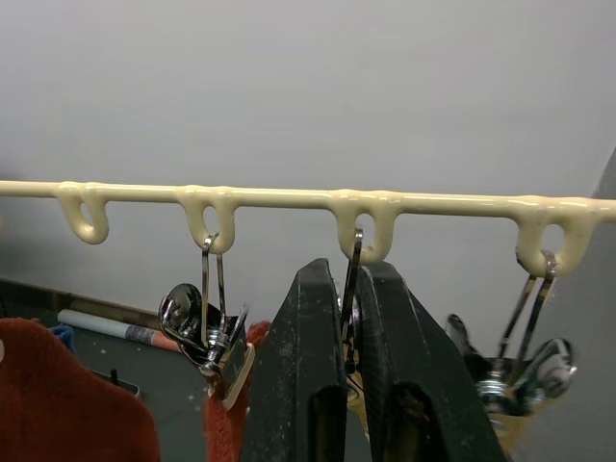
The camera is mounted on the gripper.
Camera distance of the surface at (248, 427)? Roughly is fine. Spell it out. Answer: Six centimetres.
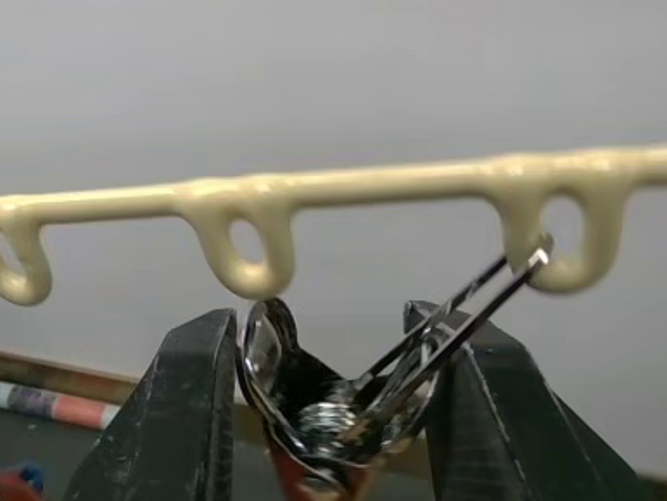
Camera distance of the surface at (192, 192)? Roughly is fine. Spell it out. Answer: Seven centimetres.
